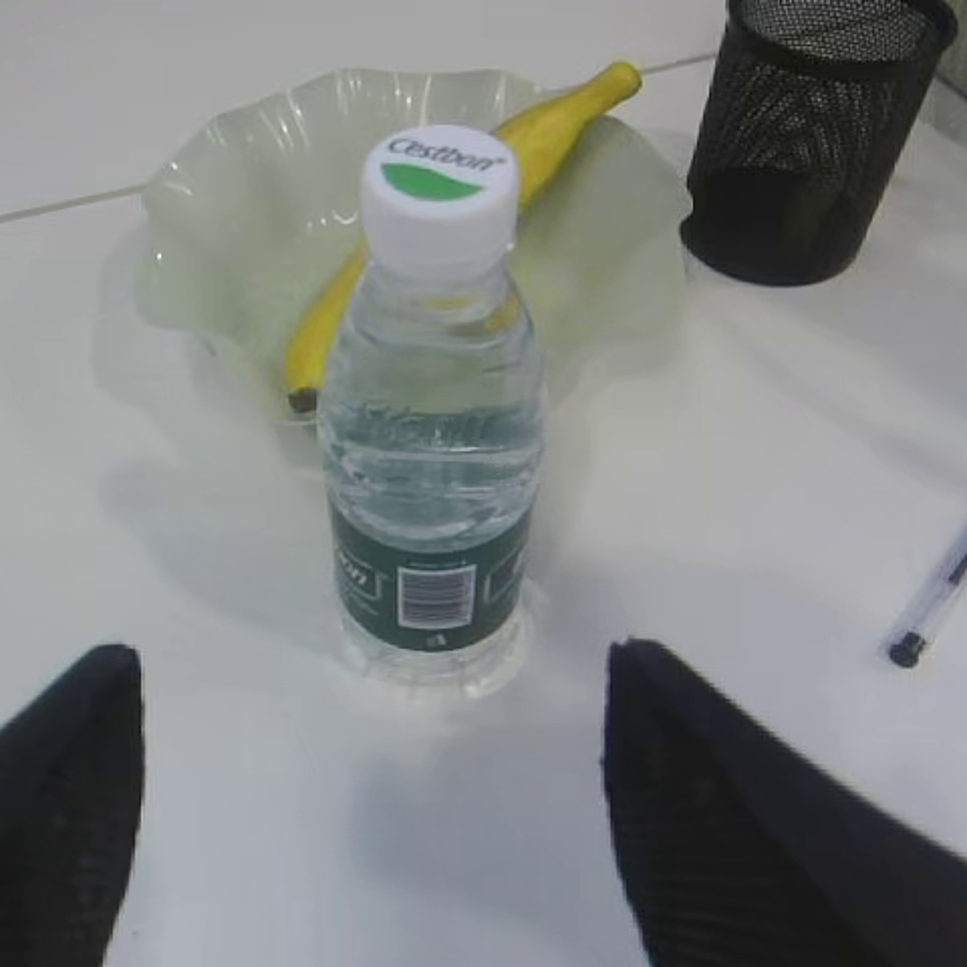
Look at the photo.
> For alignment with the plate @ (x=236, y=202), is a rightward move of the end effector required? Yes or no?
no
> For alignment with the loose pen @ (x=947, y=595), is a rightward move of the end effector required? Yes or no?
yes
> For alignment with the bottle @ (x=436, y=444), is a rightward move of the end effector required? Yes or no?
yes
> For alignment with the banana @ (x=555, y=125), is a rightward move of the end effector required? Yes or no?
yes
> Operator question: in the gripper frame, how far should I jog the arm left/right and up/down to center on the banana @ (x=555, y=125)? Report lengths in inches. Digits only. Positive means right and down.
[3.1, -2.0]
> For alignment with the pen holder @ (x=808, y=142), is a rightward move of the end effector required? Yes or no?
yes
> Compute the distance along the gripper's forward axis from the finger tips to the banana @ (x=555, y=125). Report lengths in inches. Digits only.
13.0
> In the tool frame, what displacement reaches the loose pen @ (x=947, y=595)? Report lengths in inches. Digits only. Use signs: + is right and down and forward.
[7.6, 3.6, 7.6]
